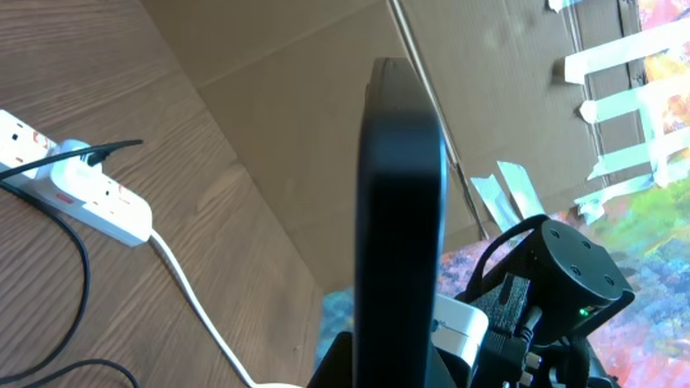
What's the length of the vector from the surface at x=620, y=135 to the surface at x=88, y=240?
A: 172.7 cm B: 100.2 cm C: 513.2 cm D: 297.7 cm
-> B
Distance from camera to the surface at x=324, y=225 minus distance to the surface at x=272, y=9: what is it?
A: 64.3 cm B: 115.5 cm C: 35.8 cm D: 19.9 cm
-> D
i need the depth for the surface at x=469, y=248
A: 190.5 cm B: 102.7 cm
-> B
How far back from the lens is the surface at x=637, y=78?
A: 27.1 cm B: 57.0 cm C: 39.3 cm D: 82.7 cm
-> D
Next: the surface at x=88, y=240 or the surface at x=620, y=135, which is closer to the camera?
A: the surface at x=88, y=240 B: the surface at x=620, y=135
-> A
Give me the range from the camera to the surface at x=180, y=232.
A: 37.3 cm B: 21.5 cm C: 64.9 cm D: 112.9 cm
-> C
